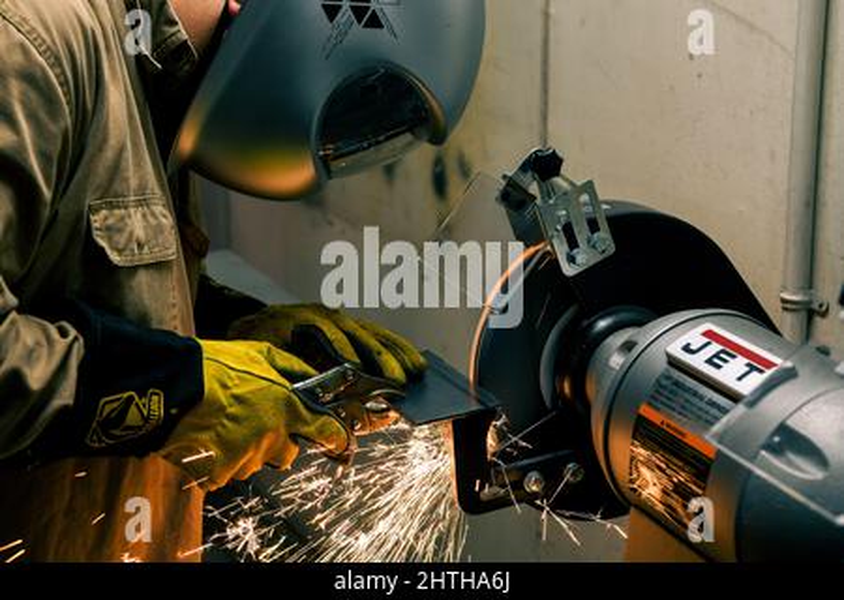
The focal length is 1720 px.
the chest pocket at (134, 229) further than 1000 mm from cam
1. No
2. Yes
2.
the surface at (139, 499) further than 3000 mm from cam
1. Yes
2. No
2.
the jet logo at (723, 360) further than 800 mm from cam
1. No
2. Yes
2.
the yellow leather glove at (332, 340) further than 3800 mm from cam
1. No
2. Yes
1.
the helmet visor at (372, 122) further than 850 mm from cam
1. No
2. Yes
2.
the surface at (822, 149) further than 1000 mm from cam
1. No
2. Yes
2.
